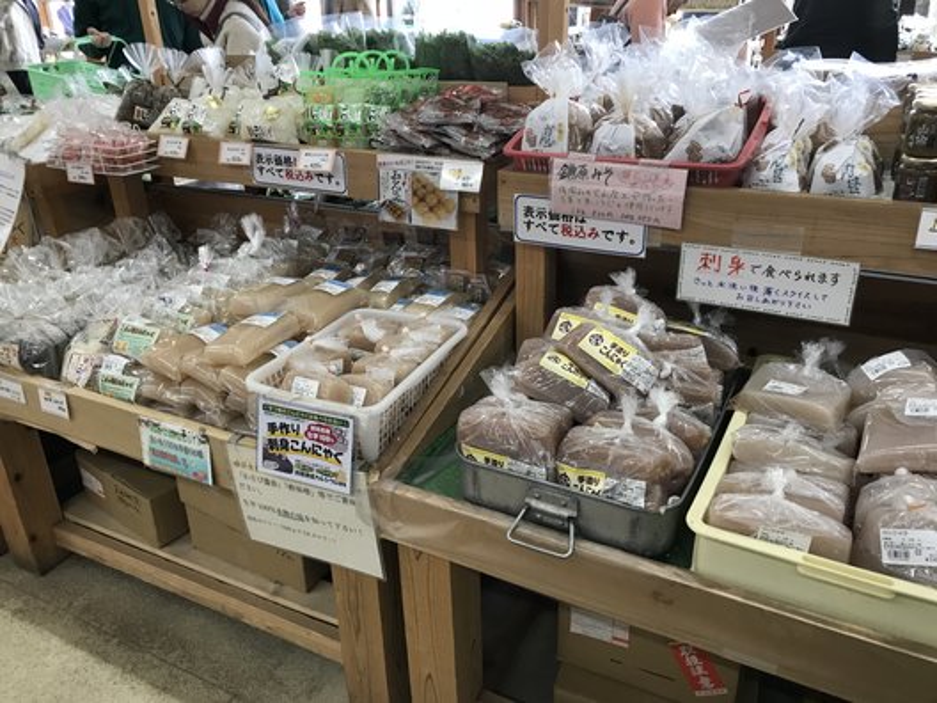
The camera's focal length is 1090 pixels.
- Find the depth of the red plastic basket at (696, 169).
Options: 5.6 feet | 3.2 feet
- 5.6 feet
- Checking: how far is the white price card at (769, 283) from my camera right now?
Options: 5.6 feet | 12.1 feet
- 5.6 feet
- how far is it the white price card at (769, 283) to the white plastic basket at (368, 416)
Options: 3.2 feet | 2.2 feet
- 2.2 feet
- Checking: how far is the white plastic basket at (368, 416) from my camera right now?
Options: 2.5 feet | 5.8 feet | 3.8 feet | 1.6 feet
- 5.8 feet
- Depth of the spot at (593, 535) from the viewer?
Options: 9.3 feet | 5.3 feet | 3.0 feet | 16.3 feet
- 5.3 feet
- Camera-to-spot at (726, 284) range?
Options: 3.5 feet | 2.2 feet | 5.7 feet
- 5.7 feet
